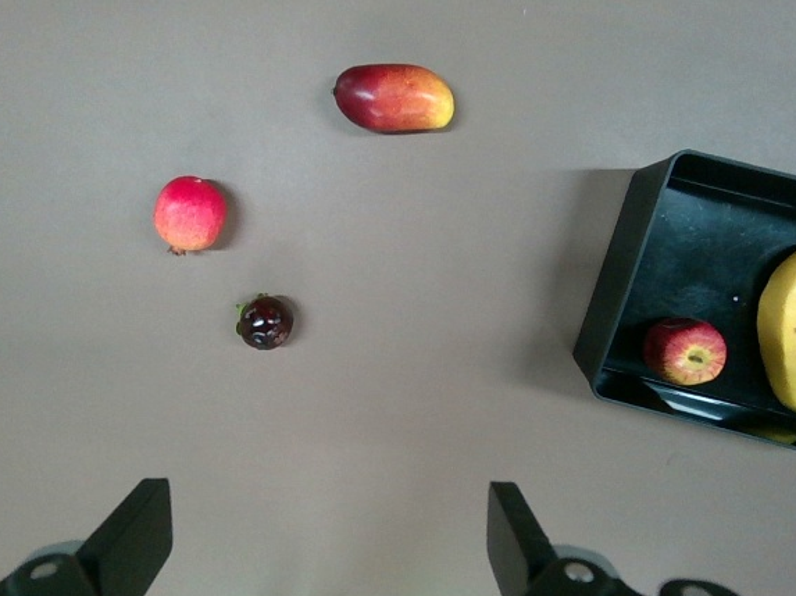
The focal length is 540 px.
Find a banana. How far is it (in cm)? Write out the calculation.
Pixel: (780, 310)
Edge pixels: (780, 264), (780, 400)
Apparent span = 400 − 264 = 136 px
Physical span ≈ 15.0 cm
Distance = focal length × physical span / apparent span = 540 × 15.0 / 136 = 59.6 cm
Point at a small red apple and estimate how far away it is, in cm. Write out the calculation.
Pixel: (684, 349)
Edge pixels: (685, 318), (685, 385)
Apparent span = 385 − 318 = 67 px
Physical span ≈ 6.9 cm
Distance = focal length × physical span / apparent span = 540 × 6.9 / 67 = 55.6 cm
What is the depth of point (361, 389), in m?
0.649
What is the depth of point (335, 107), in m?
0.586
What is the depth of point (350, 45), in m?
0.572
